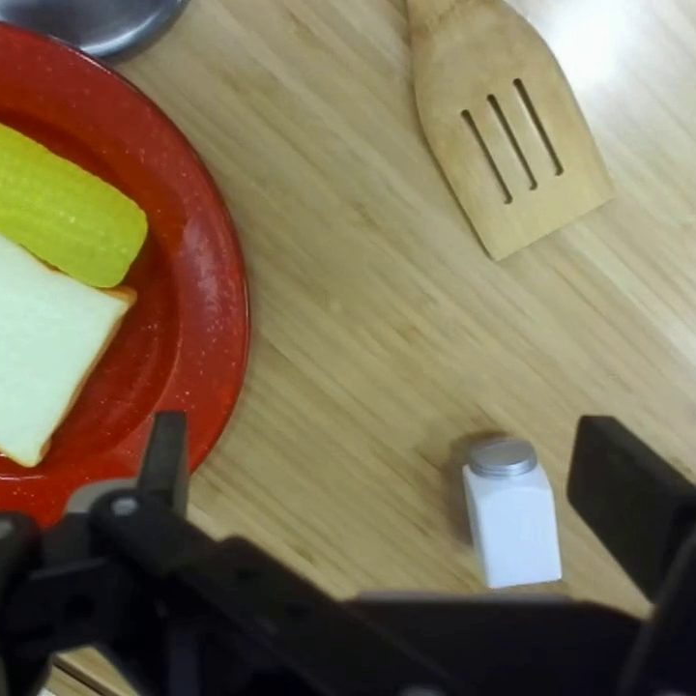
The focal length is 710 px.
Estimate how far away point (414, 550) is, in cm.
38.7
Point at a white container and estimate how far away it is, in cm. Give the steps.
Pixel: (512, 520)
Edges: (469, 517), (553, 506)
Apparent size = √((553 - 469)² + (517 - 506)²) = 85 px
True size ≈ 3.9 cm
Distance = focal length × true size / apparent size = 710 × 3.9 / 85 = 32.6 cm
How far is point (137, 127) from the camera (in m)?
0.307
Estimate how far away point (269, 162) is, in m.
0.320
